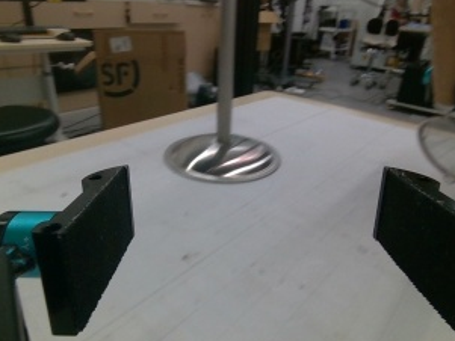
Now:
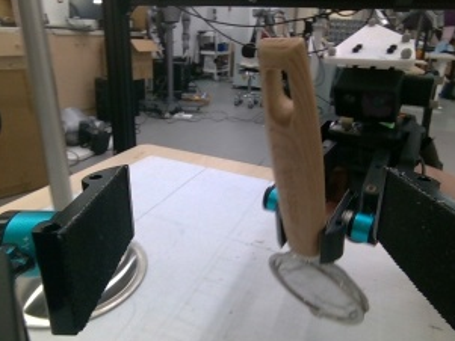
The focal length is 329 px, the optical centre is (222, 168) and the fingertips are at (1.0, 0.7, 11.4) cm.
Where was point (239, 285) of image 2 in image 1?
[363, 186]
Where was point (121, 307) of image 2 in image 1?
[262, 179]
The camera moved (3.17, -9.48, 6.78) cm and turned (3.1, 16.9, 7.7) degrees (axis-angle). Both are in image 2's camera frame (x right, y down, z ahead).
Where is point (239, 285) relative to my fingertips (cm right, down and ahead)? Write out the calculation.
Same point in image 1: (363, 186)
Lens distortion: small
With the camera's turn undone = (363, 186) rotated by (-3.1, -16.9, -7.7) degrees = (261, 190)
Shift in y = 190 - 285 = -95 px
Pixels from centre = 190 - 168 = 22 px
Depth = (focal length * move down - pixels from centre * move ahead) / shift = (329 * (-9.48) - 22 * 6.78) / (-95) = (-3118.92 - 149.16) / (-95) = -3268.08 / (-95) = 34.4 cm
Right of the camera = (x - centre x) * depth / focal length = (239 - 222) * 34.4 / 329 = 1.8 cm
Down from the camera = (y - centre y) * depth / focal length = (285 - 168) * 34.4 / 329 = 12.2 cm
From the fingertips = (right, down, depth) - fingertips = (1.8, 12.2, 34.4) - (1.0, 0.7, 11.4) = (0.8, 11.5, 23.0) cm
Would closing now pinch that exact spot? no
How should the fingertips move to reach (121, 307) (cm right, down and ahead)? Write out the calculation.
Same point in image 1: (262, 179)
Lens distortion: small
With the camera's turn undone = (262, 179) rotated by (-3.1, -16.9, -7.7) degrees = (167, 198)
Shift in y = 198 - 307 = -109 px
Pixels from centre = 198 - 168 = 30 px
Depth = (focal length * move down - pixels from centre * move ahead) / shift = (329 * (-9.48) - 30 * 6.78) / (-109) = (-3118.92 - 203.4) / (-109) = -3322.32 / (-109) = 30.5 cm
Right of the camera = (x - centre x) * depth / focal length = (121 - 222) * 30.5 / 329 = -9.4 cm
Down from the camera = (y - centre y) * depth / focal length = (307 - 168) * 30.5 / 329 = 12.9 cm
From the fingertips = (right, down, depth) - fingertips = (-9.4, 12.9, 30.5) - (1.0, 0.7, 11.4) = (-10.4, 12.2, 19.1) cm
Would closing now pinch that exact spot? no
